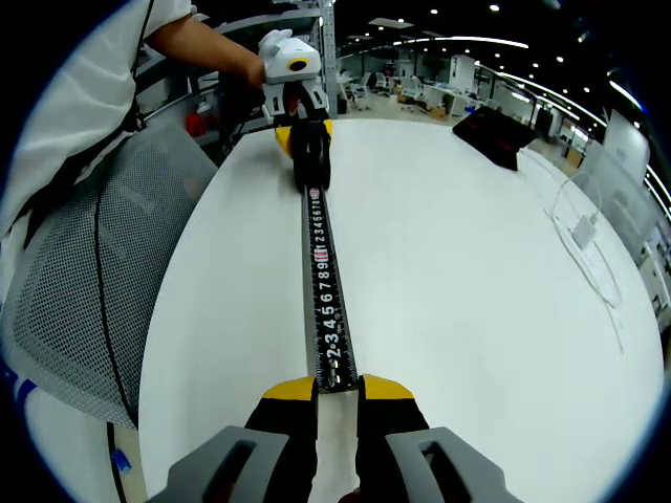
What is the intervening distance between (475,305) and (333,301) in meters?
0.123

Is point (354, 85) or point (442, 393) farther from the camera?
point (354, 85)

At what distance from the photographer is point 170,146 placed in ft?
0.788

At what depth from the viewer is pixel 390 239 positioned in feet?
0.689

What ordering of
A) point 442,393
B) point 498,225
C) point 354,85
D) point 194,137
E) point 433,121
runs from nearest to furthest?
1. point 442,393
2. point 498,225
3. point 194,137
4. point 433,121
5. point 354,85

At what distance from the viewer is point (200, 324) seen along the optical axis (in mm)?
156

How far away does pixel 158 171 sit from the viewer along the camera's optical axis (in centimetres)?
21.8

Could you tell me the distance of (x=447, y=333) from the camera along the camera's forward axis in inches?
5.97

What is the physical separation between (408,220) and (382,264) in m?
0.070

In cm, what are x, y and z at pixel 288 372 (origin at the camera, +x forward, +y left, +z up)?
(13.8, 3.4, -7.2)

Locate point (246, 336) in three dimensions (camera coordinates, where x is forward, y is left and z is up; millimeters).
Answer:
(152, 69, -52)

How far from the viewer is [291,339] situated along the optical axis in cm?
15.3

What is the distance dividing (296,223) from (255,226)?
0.148 feet

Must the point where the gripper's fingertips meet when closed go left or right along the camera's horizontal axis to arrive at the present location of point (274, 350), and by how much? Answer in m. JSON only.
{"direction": "left", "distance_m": 0.050}

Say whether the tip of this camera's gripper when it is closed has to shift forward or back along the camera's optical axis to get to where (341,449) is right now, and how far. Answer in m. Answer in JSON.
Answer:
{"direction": "back", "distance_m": 0.020}

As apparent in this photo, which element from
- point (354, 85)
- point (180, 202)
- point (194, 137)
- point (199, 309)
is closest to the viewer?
point (199, 309)

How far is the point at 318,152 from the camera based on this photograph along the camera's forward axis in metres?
0.228

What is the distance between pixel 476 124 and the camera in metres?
0.414

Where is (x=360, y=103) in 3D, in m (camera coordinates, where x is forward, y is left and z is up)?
(3.255, -0.390, 3.017)

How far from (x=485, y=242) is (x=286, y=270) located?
0.213 m

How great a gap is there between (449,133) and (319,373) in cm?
59.6

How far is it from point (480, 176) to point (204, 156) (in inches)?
20.11

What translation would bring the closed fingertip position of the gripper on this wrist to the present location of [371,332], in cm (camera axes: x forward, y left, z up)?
(3.0, -2.0, 1.4)

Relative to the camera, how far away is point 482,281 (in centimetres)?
17.9

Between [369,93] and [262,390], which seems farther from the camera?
[369,93]

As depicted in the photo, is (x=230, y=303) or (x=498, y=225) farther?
(x=498, y=225)

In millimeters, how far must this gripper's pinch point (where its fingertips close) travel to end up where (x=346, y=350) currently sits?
12
